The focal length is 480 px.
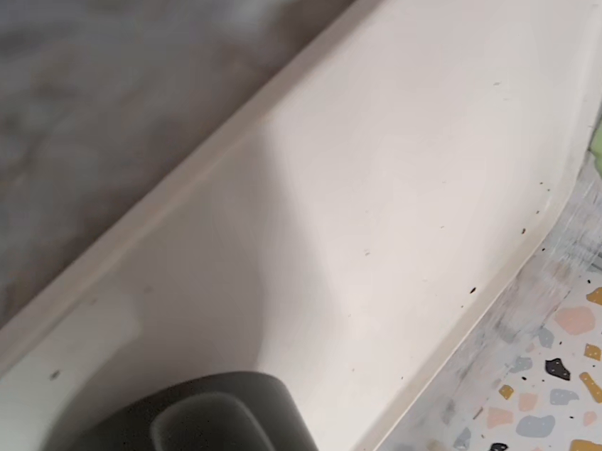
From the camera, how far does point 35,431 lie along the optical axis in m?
0.12

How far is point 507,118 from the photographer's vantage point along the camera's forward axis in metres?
0.23

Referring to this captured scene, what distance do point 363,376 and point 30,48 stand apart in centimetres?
22.4

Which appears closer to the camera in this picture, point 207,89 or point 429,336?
point 207,89

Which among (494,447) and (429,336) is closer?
(429,336)

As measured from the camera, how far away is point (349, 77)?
0.13m

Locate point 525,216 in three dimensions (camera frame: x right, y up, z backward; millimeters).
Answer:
(163, 4, -341)

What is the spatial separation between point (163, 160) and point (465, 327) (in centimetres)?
30.0

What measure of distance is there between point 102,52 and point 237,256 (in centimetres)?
6.3

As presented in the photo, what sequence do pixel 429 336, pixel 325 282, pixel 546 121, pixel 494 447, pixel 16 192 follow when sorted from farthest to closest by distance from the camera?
1. pixel 494 447
2. pixel 429 336
3. pixel 546 121
4. pixel 325 282
5. pixel 16 192

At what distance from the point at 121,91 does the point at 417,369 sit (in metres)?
0.29

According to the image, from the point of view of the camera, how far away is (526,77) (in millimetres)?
222

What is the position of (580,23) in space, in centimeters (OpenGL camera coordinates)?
(13.7, 9.1, -23.6)

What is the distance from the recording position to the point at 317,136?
0.14 meters

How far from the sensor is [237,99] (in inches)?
4.59

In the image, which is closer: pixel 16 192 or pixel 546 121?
pixel 16 192

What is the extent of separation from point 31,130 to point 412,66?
0.11m

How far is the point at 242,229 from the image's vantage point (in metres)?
0.14

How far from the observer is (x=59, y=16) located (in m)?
0.09

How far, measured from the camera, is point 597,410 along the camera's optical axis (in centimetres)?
73.4

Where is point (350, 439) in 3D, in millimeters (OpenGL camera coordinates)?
(33, -132, -304)

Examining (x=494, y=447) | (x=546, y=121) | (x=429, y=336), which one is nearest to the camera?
(x=546, y=121)

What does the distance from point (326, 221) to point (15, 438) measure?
10.3cm
